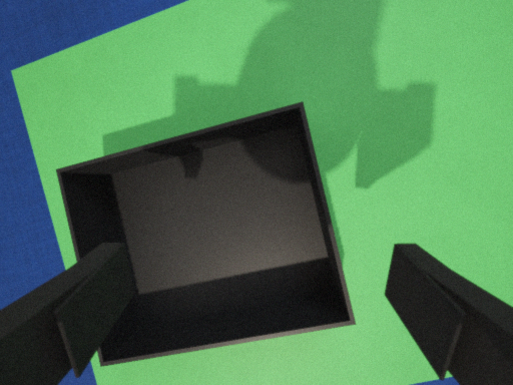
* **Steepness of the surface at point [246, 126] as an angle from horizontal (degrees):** 90
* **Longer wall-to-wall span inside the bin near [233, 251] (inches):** 5.5
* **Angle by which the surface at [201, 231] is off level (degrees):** 0
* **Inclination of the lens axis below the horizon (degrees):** 83
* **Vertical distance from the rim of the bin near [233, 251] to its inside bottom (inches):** 1.5
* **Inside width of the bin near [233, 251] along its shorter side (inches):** 4.4
